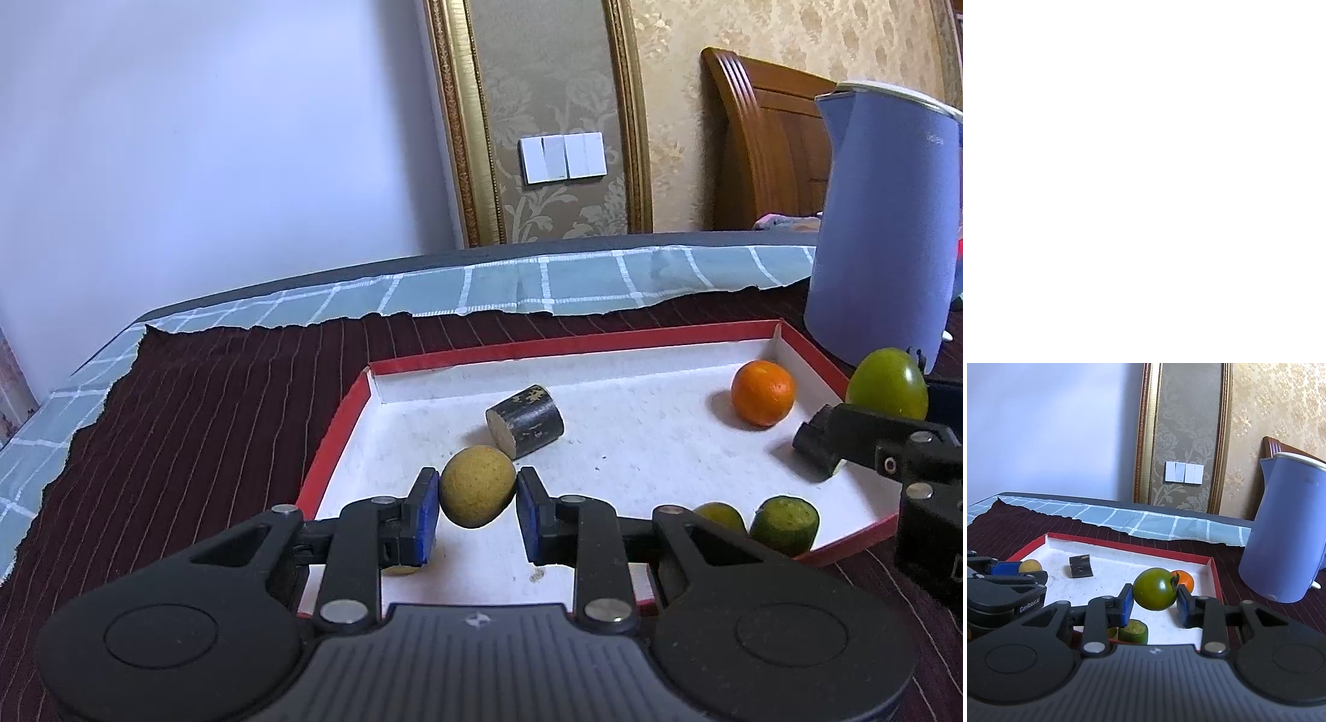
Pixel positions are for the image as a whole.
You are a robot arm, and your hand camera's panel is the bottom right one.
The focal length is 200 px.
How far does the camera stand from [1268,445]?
32.06 inches

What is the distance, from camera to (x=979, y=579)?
110 mm

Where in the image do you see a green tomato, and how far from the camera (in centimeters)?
[1155,592], 12.7 centimeters

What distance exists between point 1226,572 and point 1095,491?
2.597ft

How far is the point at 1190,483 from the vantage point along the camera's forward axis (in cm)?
88.6

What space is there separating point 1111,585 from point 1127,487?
2.436 feet

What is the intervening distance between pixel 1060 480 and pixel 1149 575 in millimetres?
969

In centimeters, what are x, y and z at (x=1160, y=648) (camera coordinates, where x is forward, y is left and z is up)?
(5.8, -0.4, -3.3)

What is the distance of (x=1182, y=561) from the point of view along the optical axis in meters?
0.344

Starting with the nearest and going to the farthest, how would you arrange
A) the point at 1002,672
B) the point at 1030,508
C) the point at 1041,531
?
the point at 1002,672 → the point at 1041,531 → the point at 1030,508

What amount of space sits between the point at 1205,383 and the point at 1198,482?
0.477 metres

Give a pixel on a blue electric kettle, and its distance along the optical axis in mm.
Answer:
[1291,531], 246 mm

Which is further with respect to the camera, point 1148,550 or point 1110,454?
point 1110,454

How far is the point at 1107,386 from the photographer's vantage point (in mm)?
743

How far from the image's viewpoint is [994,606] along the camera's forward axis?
0.297 ft

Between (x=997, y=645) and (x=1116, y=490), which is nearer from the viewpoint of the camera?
(x=997, y=645)

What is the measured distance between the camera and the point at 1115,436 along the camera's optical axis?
2.814 ft

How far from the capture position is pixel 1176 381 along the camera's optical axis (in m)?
0.684

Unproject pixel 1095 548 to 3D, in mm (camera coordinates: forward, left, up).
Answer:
(363, 91, -11)
